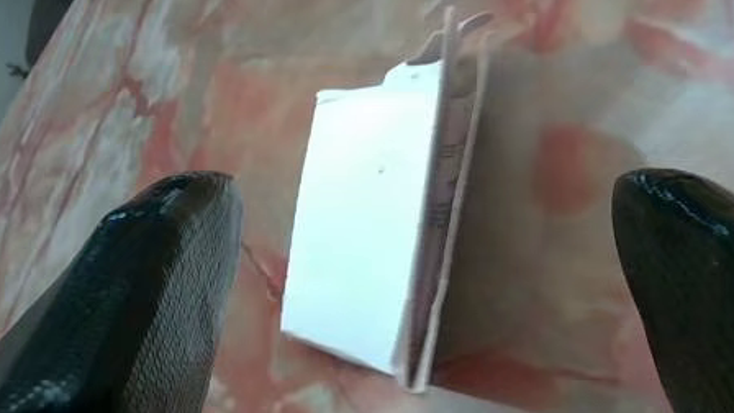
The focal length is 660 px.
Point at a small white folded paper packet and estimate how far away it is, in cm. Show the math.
Position in the image: (380, 226)
Edge pixels: (349, 361), (407, 60)
Apparent size = √((407 − 349)² + (361 − 60)²) = 307 px
True size ≈ 9.4 cm
Depth = focal length × true size / apparent size = 660 × 9.4 / 307 = 20.2 cm
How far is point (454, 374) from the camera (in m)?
0.166
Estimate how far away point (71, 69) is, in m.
0.592
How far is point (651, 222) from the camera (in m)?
0.091
